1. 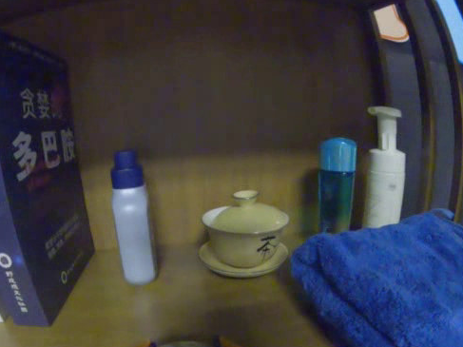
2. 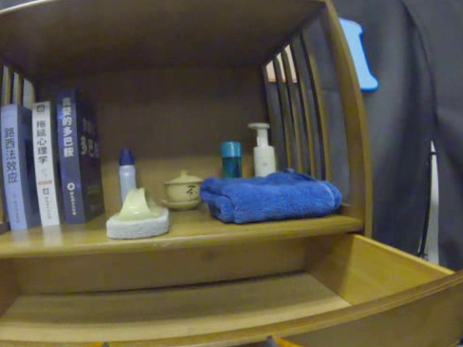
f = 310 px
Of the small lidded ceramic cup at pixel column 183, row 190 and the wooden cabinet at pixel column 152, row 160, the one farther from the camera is the wooden cabinet.
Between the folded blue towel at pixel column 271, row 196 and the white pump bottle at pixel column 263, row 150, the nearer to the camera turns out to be the folded blue towel.
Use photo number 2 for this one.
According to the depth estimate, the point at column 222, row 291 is 42.5 cm from the camera.
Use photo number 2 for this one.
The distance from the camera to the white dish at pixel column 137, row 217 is 33.7 cm.
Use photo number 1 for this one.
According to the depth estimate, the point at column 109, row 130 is 33.1 cm from the camera.
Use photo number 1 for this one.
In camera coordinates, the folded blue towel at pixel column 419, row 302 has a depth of 14.2 cm.
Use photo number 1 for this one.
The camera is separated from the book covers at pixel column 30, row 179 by 20.8 cm.
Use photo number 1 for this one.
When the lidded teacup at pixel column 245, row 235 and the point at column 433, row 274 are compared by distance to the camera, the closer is the point at column 433, row 274.
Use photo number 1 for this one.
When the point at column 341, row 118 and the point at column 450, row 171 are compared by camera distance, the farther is the point at column 341, row 118.
